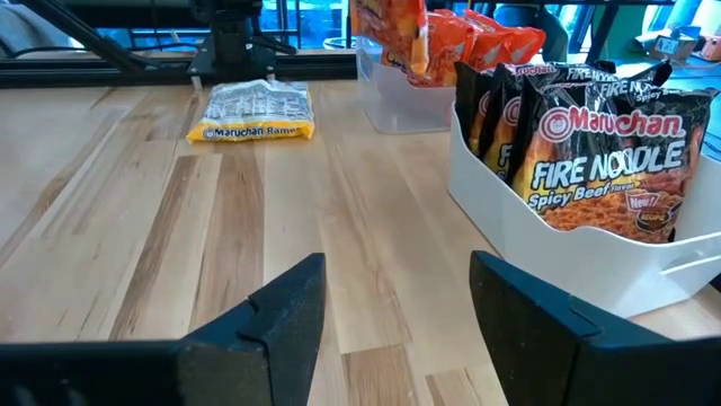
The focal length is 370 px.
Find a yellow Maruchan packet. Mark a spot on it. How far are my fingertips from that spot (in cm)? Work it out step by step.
Where the fingertips would meet: pixel (403, 266), depth ≈ 10.9 cm
Yellow Maruchan packet: pixel (259, 108), depth ≈ 41.2 cm
Forward = object depth − fingertip depth = 41.2 − 10.9 = 30.3 cm
Right of the fingertips ≈ -13.2 cm
Down from the fingertips ≈ -12.5 cm
Distance = √(forward² + right² + down²) = √(30.3² + (-13.2)² + (-12.5)²) = 35.3 cm
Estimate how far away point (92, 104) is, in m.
0.474
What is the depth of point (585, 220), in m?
0.261
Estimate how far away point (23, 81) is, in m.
0.502
